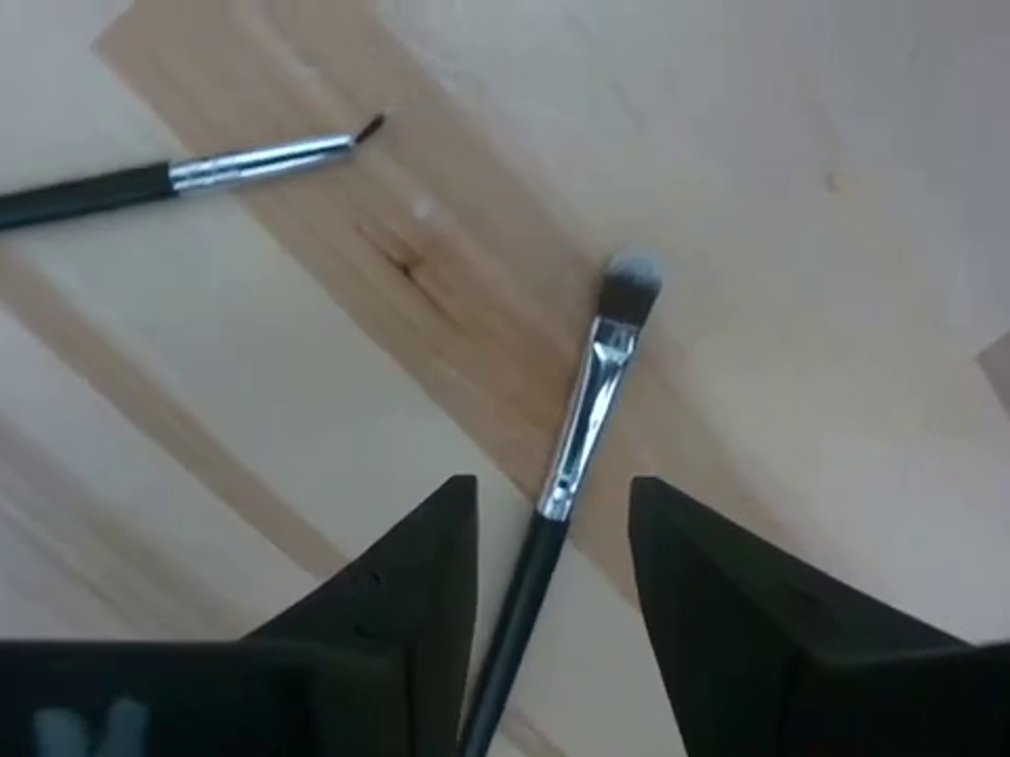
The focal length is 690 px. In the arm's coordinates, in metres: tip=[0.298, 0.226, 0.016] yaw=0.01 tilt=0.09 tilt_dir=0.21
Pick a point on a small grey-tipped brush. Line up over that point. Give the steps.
Small grey-tipped brush: at (630, 287)
Where the gripper would land: (536, 440)
Offset right in the image ≈ 0.016 m
Offset up in the image ≈ 0.029 m
Image right, in the arm's axes = (cos(yaw), sin(yaw)) = (cos(0.01), sin(0.01)) = (1.000, 0.010)
Image up, in the arm's axes = (-sin(yaw), cos(yaw)) = (-0.010, 1.000)
Move = offset right × image right + offset up × image up = 0.016 × (1.000, 0.010) + 0.029 × (-0.010, 1.000) = (0.016, 0.029) m
New position = tip + move = (0.298, 0.226) + (0.016, 0.029) = (0.314, 0.255) m
Distance to move = √(0.016² + 0.029²) = 0.033 m
Lined up to begin with (within 0.02 m)? 0.033 ≥ 0.02, so no
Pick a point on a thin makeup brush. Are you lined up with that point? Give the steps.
Thin makeup brush: at (154, 181)
Where the gripper would land: (536, 440)
Offset right in the image ≈ -0.063 m
Offset up in the image ≈ 0.048 m
Image right, in the arm's axes = (cos(yaw), sin(yaw)) = (cos(0.01), sin(0.01)) = (1.000, 0.010)
Image up, in the arm's axes = (-sin(yaw), cos(yaw)) = (-0.010, 1.000)
Move = offset right × image right + offset up × image up = -0.063 × (1.000, 0.010) + 0.048 × (-0.010, 1.000) = (-0.063, 0.047) m
New position = tip + move = (0.298, 0.226) + (-0.063, 0.047) = (0.235, 0.273) m
Distance to move = √((-0.063)² + 0.047²) = 0.079 m
Lined up (within 0.02 m)? 0.079 ≥ 0.02, so no
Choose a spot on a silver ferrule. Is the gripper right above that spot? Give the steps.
Silver ferrule: at (611, 345)
Where the gripper would land: (536, 440)
Offset right in the image ≈ 0.013 m
Offset up in the image ≈ 0.019 m
Image right, in the arm's axes = (cos(yaw), sin(yaw)) = (cos(0.01), sin(0.01)) = (1.000, 0.010)
Image up, in the arm's axes = (-sin(yaw), cos(yaw)) = (-0.010, 1.000)
Move = offset right × image right + offset up × image up = 0.013 × (1.000, 0.010) + 0.019 × (-0.010, 1.000) = (0.013, 0.019) m
New position = tip + move = (0.298, 0.226) + (0.013, 0.019) = (0.311, 0.245) m
Distance to move = √(0.013² + 0.019²) = 0.023 m
Lined up (within 0.02 m)? 0.023 ≥ 0.02, so no
